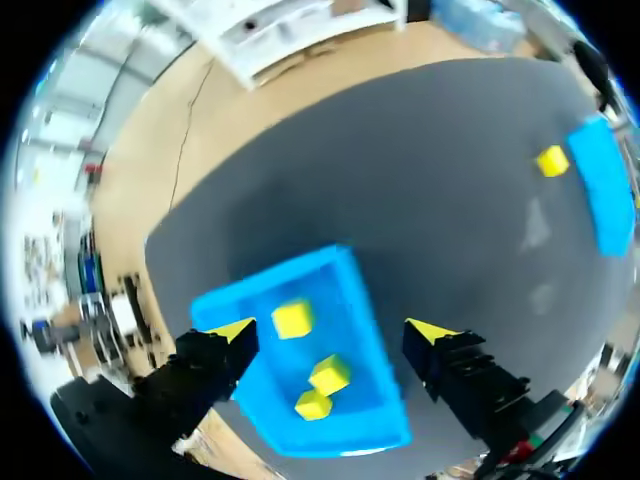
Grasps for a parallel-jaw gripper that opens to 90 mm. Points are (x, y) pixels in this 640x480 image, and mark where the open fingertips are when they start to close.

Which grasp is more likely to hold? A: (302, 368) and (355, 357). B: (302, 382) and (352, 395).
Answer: A

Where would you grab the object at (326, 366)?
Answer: [[306, 364], [359, 378]]

